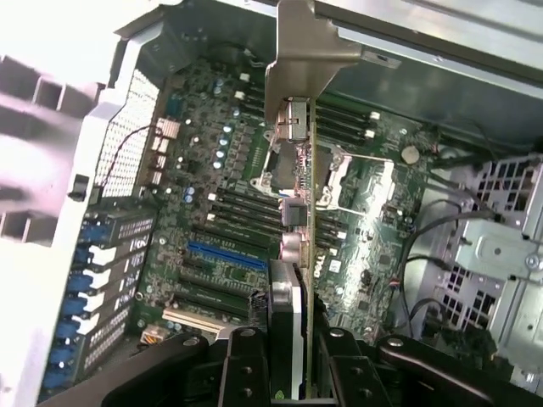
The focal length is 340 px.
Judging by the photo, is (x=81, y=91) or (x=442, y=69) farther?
(x=81, y=91)

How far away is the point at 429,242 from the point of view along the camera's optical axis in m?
0.39

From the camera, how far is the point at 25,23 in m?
0.39

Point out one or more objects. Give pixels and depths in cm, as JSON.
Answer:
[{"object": "green motherboard", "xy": [212, 170], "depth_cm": 37.6}, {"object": "gpu", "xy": [299, 246], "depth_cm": 14.3}]

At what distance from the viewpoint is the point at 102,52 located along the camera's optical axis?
390 millimetres

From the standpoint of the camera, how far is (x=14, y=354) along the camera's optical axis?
40.3 centimetres

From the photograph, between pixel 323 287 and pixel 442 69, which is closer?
pixel 442 69

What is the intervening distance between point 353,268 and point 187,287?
0.624ft

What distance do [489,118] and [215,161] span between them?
0.27 meters

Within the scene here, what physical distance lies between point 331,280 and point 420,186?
147mm

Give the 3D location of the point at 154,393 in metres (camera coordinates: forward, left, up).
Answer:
(0.087, 0.031, -0.049)

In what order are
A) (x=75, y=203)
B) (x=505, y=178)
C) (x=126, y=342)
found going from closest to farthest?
(x=75, y=203) → (x=505, y=178) → (x=126, y=342)

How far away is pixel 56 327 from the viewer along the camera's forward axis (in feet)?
0.77

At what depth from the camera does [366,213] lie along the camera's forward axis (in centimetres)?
37.7

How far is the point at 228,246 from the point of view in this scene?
0.38 metres

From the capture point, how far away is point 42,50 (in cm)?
39.0

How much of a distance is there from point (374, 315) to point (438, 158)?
19.8 centimetres

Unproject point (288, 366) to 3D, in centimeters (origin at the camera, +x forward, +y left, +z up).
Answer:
(12.0, -0.7, -5.7)
